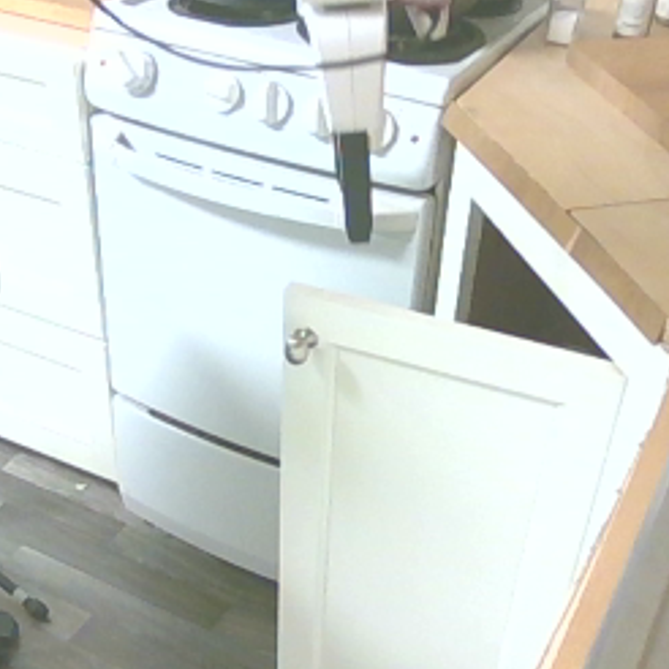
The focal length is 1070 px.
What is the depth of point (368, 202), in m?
0.783
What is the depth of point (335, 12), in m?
0.679
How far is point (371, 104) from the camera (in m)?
0.695
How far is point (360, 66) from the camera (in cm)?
68.4
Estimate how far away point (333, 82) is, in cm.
68.8
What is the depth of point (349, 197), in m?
0.779
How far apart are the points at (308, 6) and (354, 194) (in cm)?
14.5
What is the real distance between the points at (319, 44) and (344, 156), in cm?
9.6
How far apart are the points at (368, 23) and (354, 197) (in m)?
0.138
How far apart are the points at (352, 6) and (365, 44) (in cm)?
2.7
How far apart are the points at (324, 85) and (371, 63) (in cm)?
3.3
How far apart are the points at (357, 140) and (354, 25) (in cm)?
9.1
